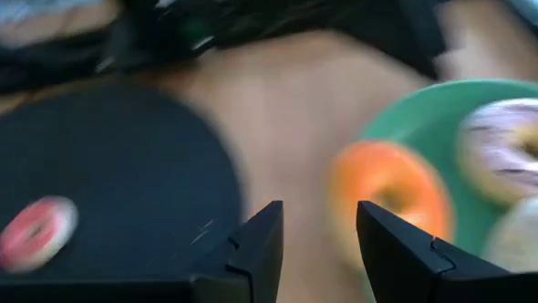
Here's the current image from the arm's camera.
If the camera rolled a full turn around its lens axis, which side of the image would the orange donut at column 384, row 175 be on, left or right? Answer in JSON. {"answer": "right"}
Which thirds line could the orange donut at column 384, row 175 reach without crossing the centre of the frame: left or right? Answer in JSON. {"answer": "right"}
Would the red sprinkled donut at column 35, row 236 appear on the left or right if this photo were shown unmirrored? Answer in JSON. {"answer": "left"}
